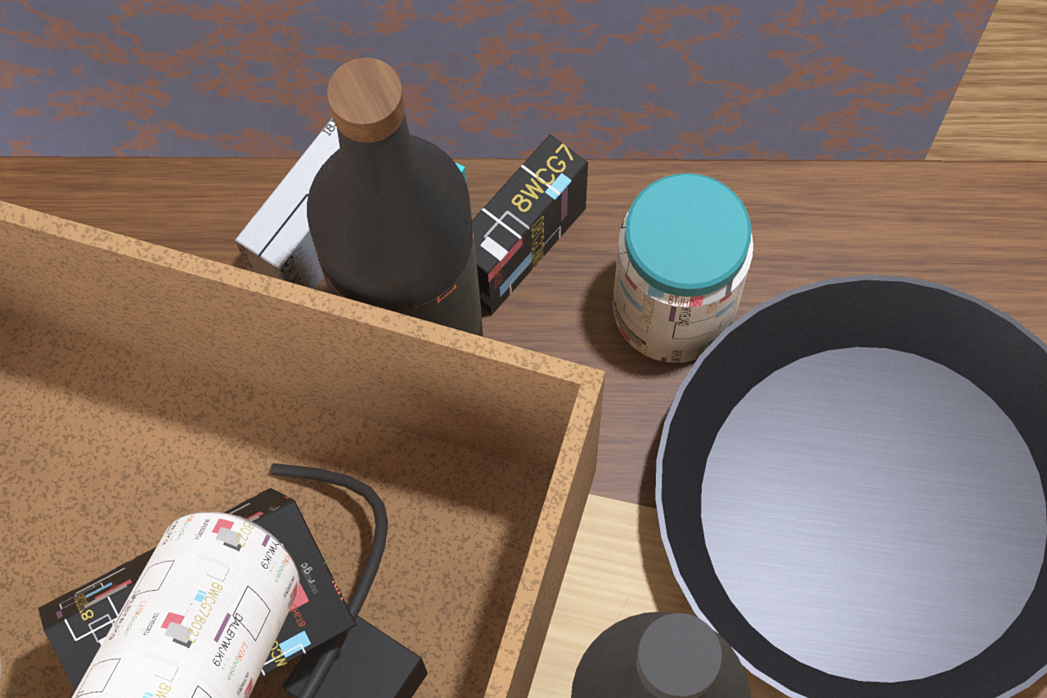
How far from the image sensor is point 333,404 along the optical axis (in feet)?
3.219

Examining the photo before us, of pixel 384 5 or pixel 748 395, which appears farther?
pixel 384 5

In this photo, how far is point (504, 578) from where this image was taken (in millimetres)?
960

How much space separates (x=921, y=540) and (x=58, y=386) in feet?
1.576

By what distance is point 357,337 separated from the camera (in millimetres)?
856

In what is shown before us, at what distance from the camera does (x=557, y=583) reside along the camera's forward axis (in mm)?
920

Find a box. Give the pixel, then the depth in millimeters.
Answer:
(527,219), 963 millimeters

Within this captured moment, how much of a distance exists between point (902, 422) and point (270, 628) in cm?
38.6

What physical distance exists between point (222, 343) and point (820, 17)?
2.369ft

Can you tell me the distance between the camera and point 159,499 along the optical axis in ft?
3.205

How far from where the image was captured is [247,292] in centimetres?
84.1

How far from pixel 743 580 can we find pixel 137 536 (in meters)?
0.327

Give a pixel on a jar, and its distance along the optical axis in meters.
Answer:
(680, 266), 0.899 meters

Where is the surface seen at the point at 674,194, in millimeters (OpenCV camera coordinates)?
(77, -79, 912)

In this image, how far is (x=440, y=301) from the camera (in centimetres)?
86.3

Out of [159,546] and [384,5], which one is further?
[384,5]

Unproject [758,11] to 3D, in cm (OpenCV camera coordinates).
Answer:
(19.2, -27.5, 146.5)

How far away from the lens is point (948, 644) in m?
0.944
